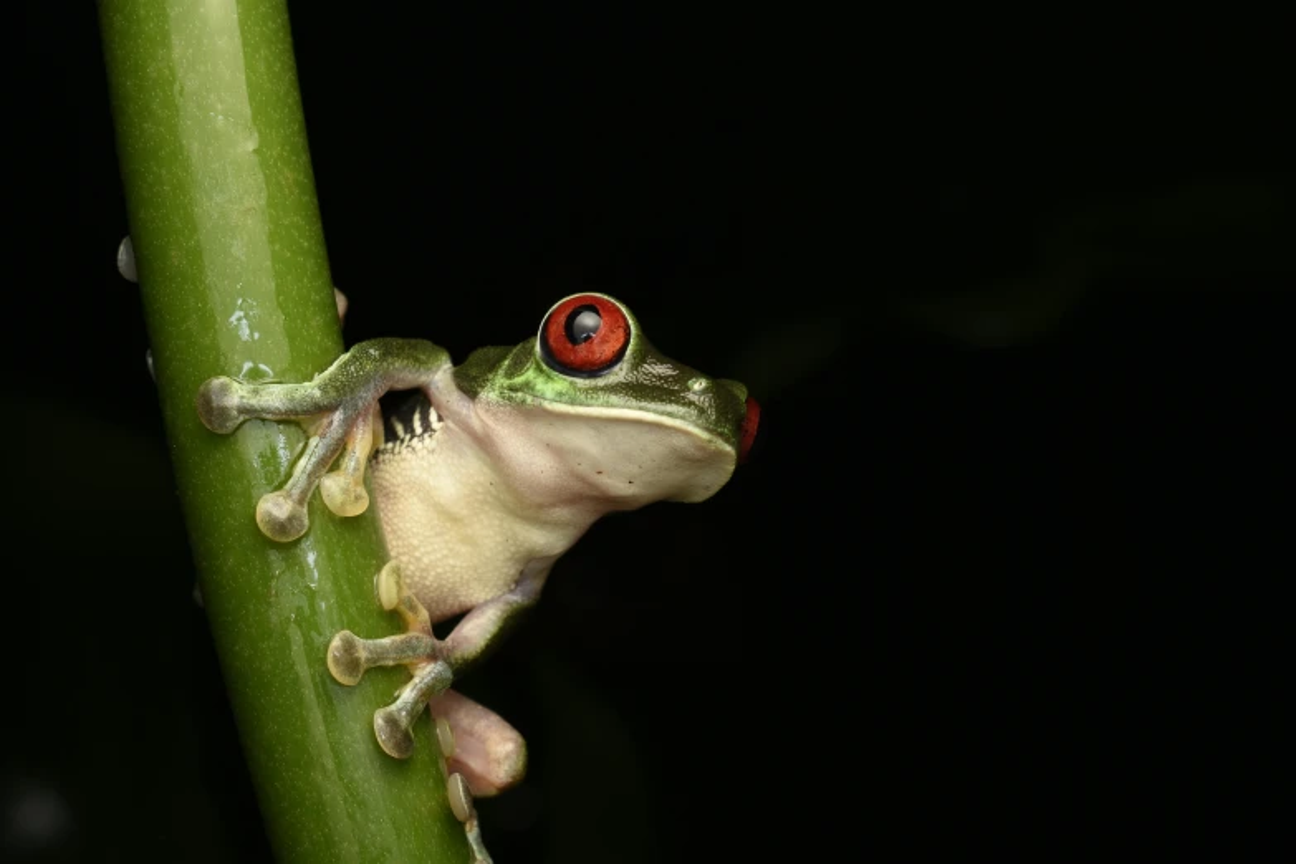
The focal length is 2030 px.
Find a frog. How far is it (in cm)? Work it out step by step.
Position in the image: (482, 492)
Edges: (328, 646), (646, 338)
Size in the image = sqrt((646 - 328)**2 + (646 - 338)**2) = 443 px
True size ~ 3.1 cm
Distance = focal length * true size / size in the image = 2030 * 3.1 / 443 = 14.2 cm
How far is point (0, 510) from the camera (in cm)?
18.1
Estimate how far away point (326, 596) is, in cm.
12.7
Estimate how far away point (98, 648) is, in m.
0.182
